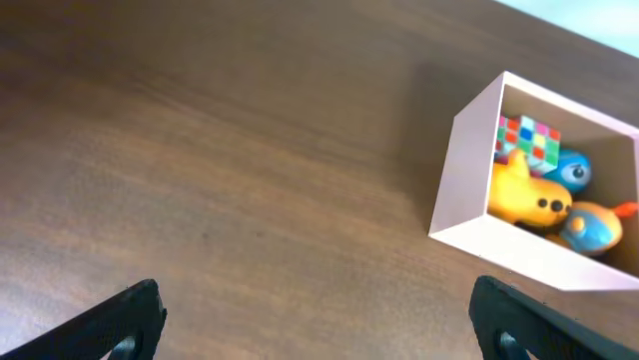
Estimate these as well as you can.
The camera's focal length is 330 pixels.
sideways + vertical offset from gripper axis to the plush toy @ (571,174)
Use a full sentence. The alignment correction needed for the plush toy @ (571,174) in the end effector's frame is 31.0cm right and 9.5cm down.
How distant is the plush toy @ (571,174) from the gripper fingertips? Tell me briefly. Straight-line range from the fingertips to the plush toy @ (571,174): 43.5cm.
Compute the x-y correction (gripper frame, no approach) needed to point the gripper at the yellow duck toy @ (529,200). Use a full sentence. The alignment correction needed for the yellow duck toy @ (529,200) in the gripper's frame is 23.5cm right and 10.7cm down.
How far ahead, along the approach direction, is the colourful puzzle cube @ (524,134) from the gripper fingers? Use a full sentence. Ignoring sideways offset, the colourful puzzle cube @ (524,134) is ahead of the fingertips along the gripper's axis by 31.2cm.
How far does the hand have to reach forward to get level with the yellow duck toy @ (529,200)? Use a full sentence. Along the tool axis, the yellow duck toy @ (529,200) sits beyond the tool tip by 24.5cm.
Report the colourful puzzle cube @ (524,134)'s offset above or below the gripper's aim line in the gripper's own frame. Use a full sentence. The gripper's vertical error to the colourful puzzle cube @ (524,134), expressed in its own frame, is 5.1cm down.
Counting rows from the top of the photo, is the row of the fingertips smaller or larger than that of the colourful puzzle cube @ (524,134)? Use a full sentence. The row number is larger for the fingertips.
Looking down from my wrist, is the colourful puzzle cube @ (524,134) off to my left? nope
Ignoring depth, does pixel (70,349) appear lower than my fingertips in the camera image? Yep.
